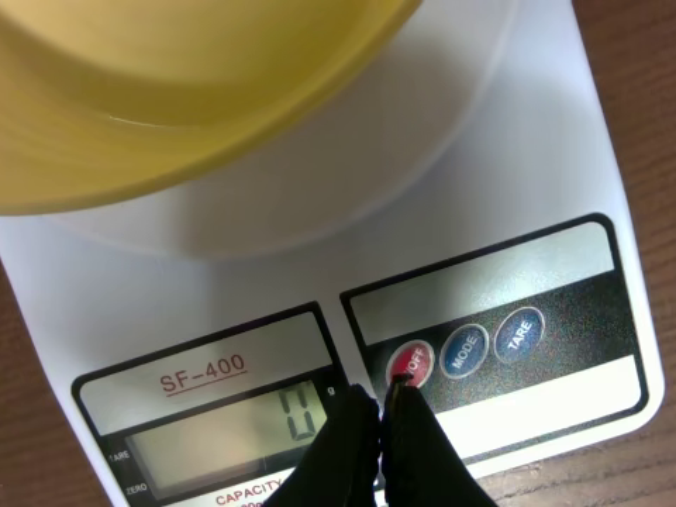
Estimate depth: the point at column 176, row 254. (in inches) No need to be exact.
around 4 inches

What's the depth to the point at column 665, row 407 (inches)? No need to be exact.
around 5 inches

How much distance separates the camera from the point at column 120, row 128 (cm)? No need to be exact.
around 10 centimetres

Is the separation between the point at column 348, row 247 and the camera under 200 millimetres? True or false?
true

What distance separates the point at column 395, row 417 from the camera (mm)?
around 81 millimetres

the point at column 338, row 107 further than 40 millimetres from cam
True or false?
true

